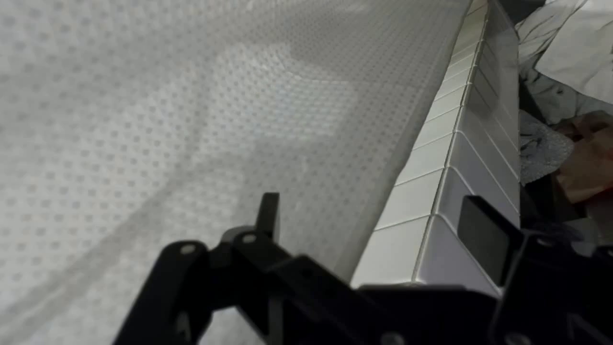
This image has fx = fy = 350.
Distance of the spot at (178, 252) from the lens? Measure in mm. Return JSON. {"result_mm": 105}
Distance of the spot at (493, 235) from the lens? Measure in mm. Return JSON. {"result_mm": 135}
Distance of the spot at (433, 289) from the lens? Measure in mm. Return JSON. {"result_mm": 97}
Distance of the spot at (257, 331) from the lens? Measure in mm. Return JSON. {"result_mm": 108}
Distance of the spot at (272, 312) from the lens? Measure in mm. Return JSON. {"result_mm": 98}
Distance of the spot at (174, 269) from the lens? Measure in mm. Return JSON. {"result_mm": 98}
